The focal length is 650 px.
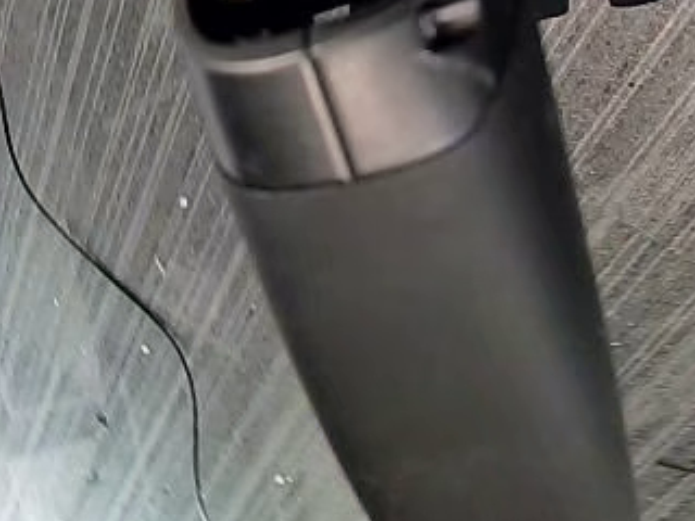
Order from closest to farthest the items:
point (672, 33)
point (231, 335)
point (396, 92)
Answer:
1. point (396, 92)
2. point (672, 33)
3. point (231, 335)

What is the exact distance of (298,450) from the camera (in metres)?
0.885

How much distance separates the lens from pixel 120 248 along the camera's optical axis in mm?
843

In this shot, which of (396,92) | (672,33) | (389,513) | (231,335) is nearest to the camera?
(396,92)

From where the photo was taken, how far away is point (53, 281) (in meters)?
0.900

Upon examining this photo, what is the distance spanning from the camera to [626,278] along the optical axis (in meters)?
0.696

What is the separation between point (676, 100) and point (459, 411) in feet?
2.192

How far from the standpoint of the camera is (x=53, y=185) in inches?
32.83

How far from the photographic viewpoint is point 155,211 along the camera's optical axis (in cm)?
80.4

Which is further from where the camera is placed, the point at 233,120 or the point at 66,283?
the point at 66,283

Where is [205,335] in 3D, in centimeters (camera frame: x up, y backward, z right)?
(-9.5, -85.8, -18.4)

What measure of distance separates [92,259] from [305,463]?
38.9 cm

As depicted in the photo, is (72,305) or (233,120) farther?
(72,305)

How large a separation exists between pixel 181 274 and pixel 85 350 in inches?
8.55

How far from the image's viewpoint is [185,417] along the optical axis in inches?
36.42

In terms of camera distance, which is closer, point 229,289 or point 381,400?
point 381,400

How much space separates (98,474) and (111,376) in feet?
0.617

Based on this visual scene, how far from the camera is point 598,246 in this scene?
69.1 centimetres

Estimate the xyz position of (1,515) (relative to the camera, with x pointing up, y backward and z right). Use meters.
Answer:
(-0.421, -1.124, -0.575)

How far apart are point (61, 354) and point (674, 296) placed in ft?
2.620

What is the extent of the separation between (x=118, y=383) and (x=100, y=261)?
0.187 metres

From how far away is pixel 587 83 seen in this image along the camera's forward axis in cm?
63.7

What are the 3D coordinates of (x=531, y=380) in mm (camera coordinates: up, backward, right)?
(-10, -57, 16)
